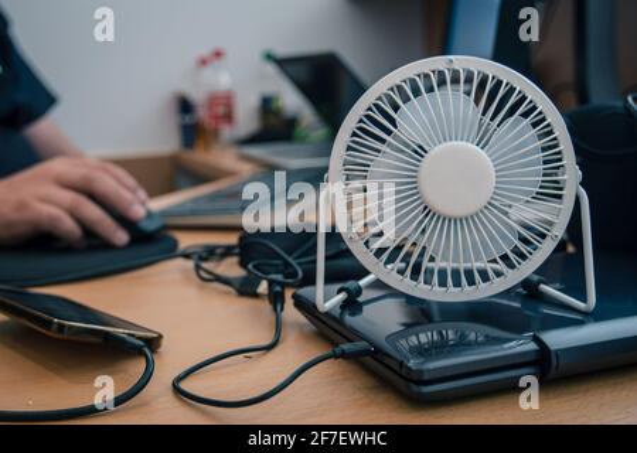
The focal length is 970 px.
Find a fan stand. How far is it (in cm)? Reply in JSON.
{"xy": [528, 282], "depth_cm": 62.6}
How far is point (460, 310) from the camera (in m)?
0.61
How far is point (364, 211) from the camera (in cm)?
59.7
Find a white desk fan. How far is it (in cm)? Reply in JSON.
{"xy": [455, 184], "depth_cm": 57.7}
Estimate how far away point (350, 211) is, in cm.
59.6
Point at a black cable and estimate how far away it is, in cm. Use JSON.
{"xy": [264, 348], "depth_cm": 62.0}
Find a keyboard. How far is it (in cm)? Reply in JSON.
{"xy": [232, 200], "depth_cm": 102.8}
